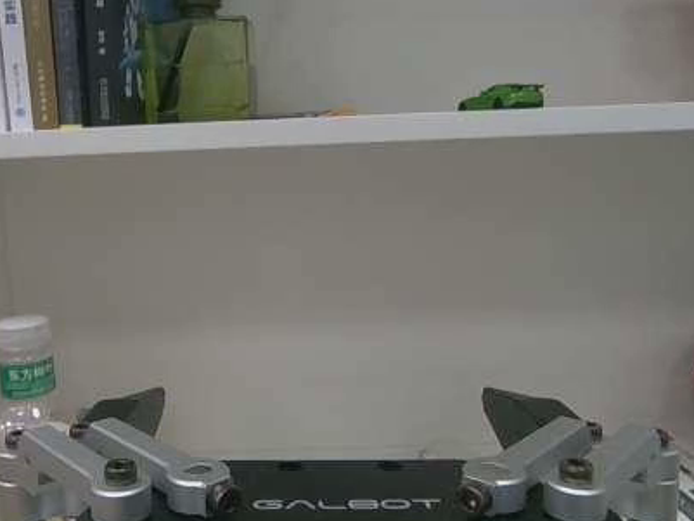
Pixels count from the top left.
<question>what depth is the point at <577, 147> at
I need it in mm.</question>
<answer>710 mm.</answer>
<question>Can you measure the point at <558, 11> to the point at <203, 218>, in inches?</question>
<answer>16.2 in.</answer>
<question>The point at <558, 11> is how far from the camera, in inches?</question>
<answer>27.0 in.</answer>
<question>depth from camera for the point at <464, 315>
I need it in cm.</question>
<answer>73.4 cm.</answer>
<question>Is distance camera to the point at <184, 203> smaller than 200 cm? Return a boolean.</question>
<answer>True</answer>
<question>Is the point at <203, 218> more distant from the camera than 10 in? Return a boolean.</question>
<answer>True</answer>
